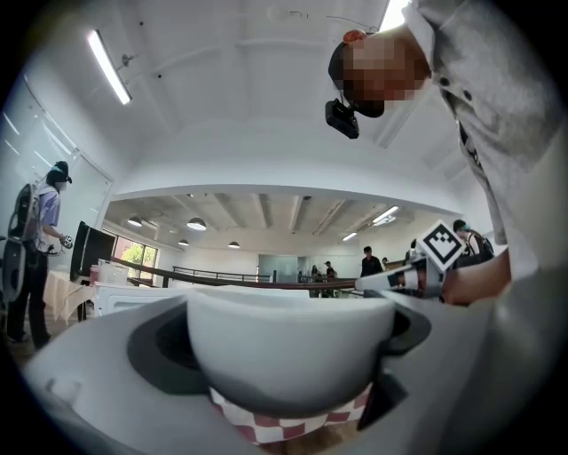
Tell me if the point at (323, 204) is farther away than the point at (188, 138). Answer yes or no.
yes
Which of these two is further from the camera: the point at (286, 254), the point at (351, 208)?
the point at (286, 254)
Which one is closer up, the point at (198, 213) or the point at (265, 187)?
the point at (265, 187)
Guess how far the point at (185, 189) is from the lens. Roughly is fine.
approx. 5 ft
